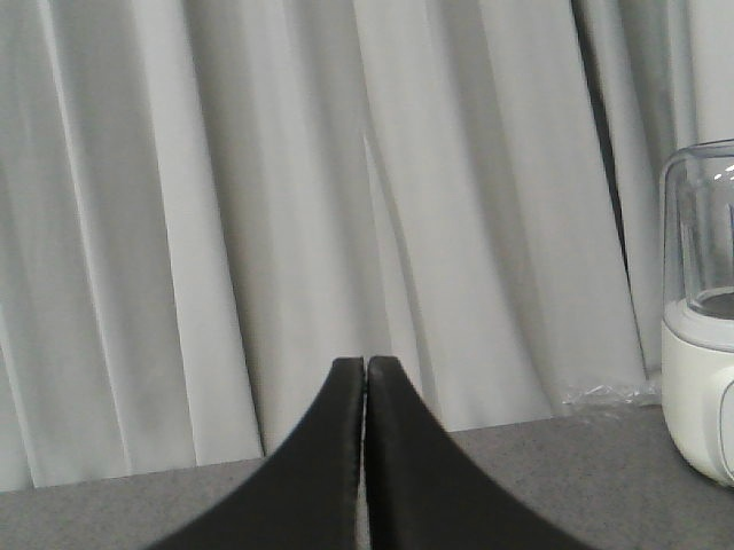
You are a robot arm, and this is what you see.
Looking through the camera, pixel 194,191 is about 73.7 centimetres away.
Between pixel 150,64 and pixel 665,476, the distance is 78.1 centimetres.
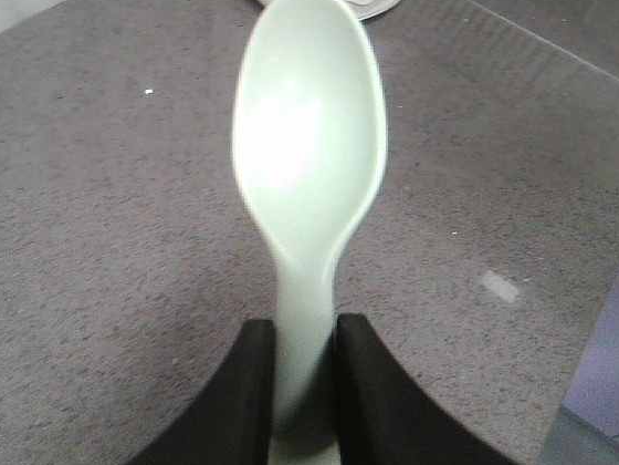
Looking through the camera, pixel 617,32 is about 74.8 centimetres away.
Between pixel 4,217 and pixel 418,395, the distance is 45.7 centimetres.
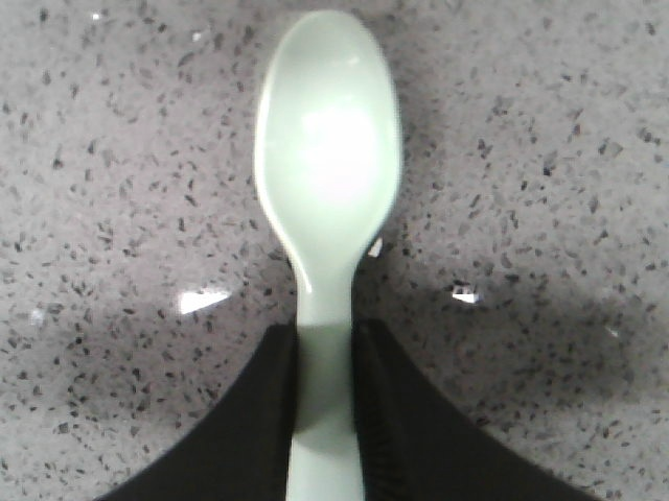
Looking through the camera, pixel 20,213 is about 13.3 centimetres away.
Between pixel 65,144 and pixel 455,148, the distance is 9.7 centimetres.
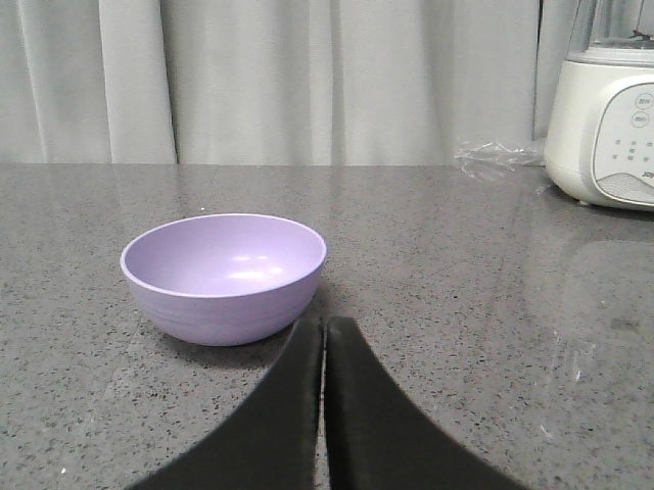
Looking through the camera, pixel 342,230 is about 54.0 centimetres away.
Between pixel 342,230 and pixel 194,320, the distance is 27.0 centimetres.
